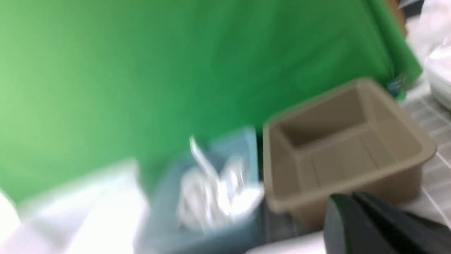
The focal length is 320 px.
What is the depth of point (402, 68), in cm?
63.0
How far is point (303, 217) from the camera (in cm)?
46.1
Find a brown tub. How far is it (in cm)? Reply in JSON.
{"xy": [338, 116], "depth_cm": 64.5}
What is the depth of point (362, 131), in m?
0.62
